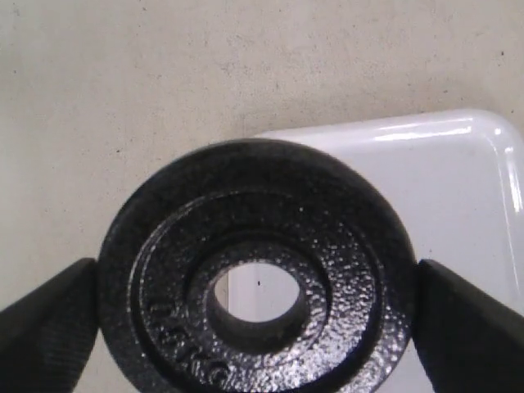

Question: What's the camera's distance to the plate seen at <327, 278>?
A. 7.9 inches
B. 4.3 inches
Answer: B

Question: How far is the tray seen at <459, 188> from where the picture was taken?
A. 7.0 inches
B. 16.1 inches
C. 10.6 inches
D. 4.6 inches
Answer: C

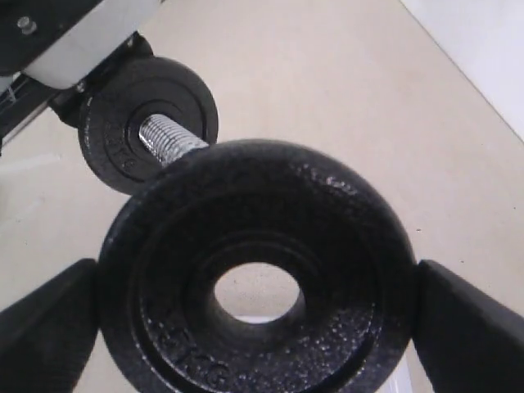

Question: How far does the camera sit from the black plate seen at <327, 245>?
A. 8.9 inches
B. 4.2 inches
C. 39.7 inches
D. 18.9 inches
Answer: B

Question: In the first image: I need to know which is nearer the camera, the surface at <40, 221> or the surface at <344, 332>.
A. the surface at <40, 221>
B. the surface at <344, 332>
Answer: B

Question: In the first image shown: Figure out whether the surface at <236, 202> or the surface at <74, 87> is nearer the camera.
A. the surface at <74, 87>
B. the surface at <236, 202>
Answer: B

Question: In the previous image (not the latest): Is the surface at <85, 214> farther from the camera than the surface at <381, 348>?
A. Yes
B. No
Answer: A

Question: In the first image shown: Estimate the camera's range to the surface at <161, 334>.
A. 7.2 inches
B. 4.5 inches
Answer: B

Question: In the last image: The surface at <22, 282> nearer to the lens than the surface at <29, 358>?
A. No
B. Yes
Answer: A

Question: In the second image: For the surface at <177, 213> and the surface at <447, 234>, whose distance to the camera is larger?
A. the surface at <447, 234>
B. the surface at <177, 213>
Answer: A

